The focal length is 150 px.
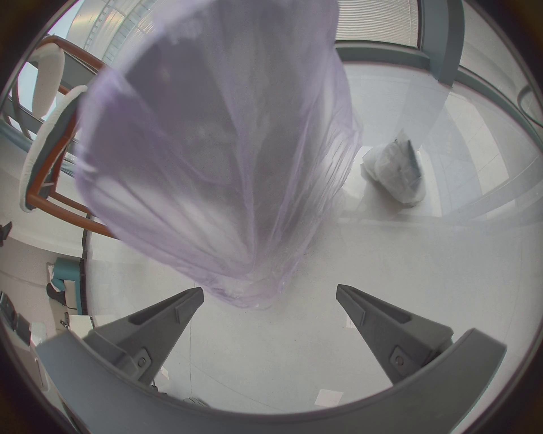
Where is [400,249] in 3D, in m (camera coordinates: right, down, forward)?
(0.191, 0.047, 0.169)

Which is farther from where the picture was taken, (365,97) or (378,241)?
(365,97)

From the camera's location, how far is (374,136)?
0.716 feet

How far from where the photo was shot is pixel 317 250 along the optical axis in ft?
0.71

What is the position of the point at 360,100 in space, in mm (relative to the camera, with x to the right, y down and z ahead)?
(202, -263, 244)

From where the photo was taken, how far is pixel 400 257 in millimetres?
167

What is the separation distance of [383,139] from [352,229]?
18.4 cm

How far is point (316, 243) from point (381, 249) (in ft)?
0.33

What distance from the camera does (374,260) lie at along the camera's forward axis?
0.595 ft

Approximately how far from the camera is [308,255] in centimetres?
22.0

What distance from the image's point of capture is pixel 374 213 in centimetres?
19.6

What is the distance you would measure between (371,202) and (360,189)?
0.03m

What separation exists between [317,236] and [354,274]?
80 mm

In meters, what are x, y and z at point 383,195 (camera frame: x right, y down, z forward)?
(0.180, -0.035, 0.198)

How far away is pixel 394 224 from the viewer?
182 millimetres

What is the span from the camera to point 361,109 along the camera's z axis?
239 mm

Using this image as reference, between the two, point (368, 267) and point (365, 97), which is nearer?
point (368, 267)

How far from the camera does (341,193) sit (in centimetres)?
22.2

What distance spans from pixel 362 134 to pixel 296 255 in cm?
25.5

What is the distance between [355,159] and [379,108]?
16.0 cm
